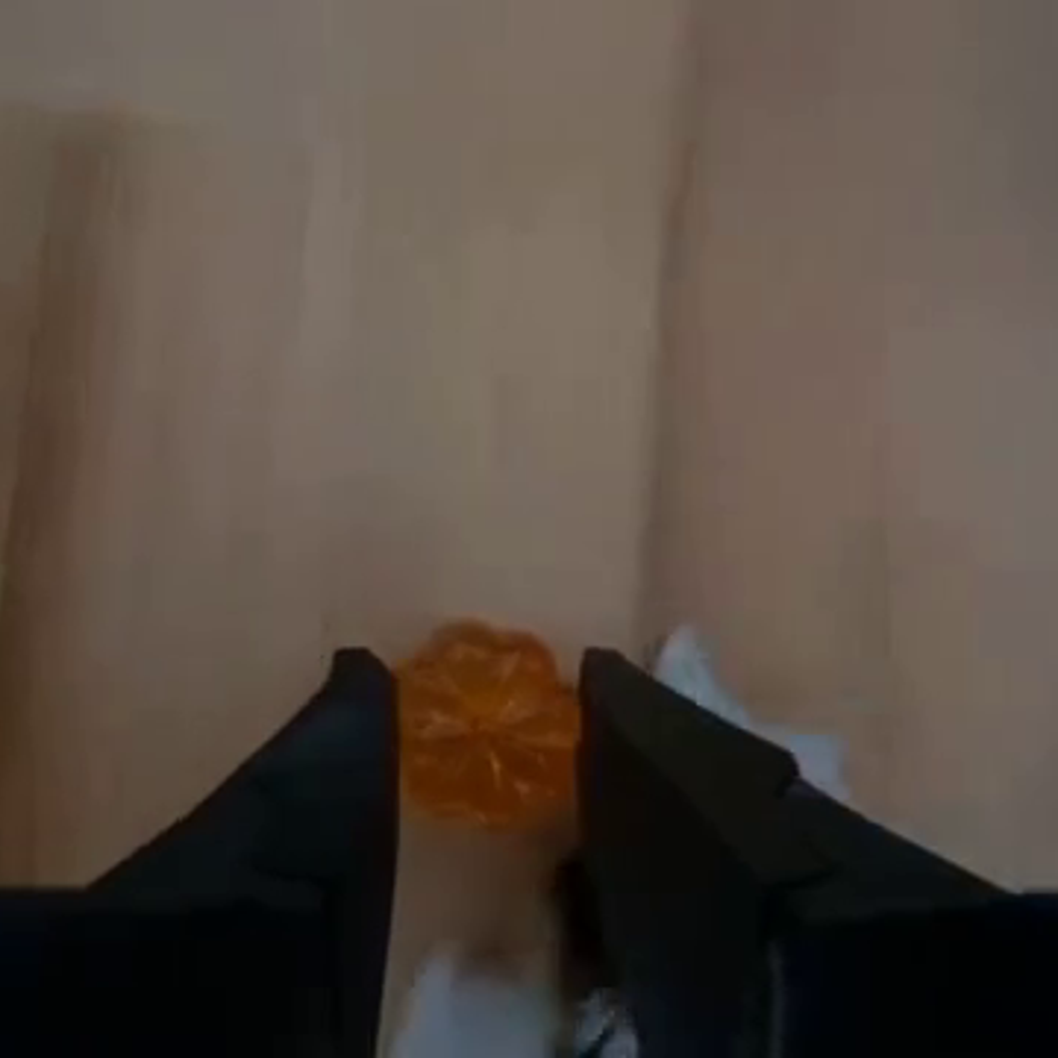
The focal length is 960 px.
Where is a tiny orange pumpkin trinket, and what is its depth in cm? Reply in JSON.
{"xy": [483, 695], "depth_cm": 10.7}
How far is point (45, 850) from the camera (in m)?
0.11
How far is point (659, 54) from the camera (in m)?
0.13
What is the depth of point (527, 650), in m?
0.11
